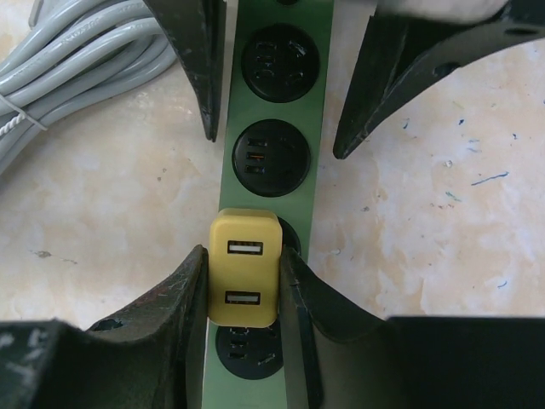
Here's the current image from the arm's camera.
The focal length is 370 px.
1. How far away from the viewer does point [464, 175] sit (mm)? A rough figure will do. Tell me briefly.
About 223 millimetres from the camera.
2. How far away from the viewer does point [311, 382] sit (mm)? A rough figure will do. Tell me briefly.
About 80 millimetres from the camera.
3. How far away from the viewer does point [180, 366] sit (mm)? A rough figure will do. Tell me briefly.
About 91 millimetres from the camera.
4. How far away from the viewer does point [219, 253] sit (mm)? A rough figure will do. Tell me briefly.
About 129 millimetres from the camera.
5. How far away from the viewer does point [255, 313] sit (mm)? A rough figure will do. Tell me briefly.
About 131 millimetres from the camera.
